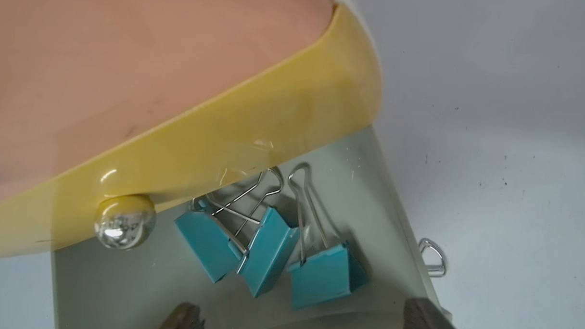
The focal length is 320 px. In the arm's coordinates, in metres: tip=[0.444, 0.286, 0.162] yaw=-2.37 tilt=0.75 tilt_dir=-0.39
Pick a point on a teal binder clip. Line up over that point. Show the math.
Teal binder clip: pixel (326, 276)
Going straight down, the gripper lands at: (341, 260)
Gap right in the picture ≈ -0.009 m
Gap up in the picture ≈ -0.009 m
Picture right, in the arm's axes = (cos(yaw), sin(yaw)) = (cos(-2.37), sin(-2.37)) = (-0.717, -0.697)
Picture up, in the arm's axes = (-sin(yaw), cos(yaw)) = (0.697, -0.717)
Move = gap right × picture right + gap up × picture up = -0.009 × (-0.717, -0.697) + (-0.009) × (0.697, -0.717) = (0.000, 0.013) m
Goal = tip + move = (0.444, 0.286) + (0.000, 0.013) = (0.444, 0.299) m
Distance to move = √(0.000² + 0.013²) = 0.013 m
Lined up to begin with (within 0.02 m)? 0.013 < 0.02, so yes
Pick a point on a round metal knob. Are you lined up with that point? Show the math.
Round metal knob: pixel (124, 221)
Going straight down, the gripper lands at: (341, 260)
Gap right in the picture ≈ -0.069 m
Gap up in the picture ≈ 0.021 m
Picture right, in the arm's axes = (cos(yaw), sin(yaw)) = (cos(-2.37), sin(-2.37)) = (-0.717, -0.697)
Picture up, in the arm's axes = (-sin(yaw), cos(yaw)) = (0.697, -0.717)
Move = gap right × picture right + gap up × picture up = -0.069 × (-0.717, -0.697) + 0.021 × (0.697, -0.717) = (0.064, 0.033) m
Goal = tip + move = (0.444, 0.286) + (0.064, 0.033) = (0.508, 0.319) m
Distance to move = √(0.064² + 0.033²) = 0.072 m
Lined up (within 0.02 m)? 0.072 ≥ 0.02, so no
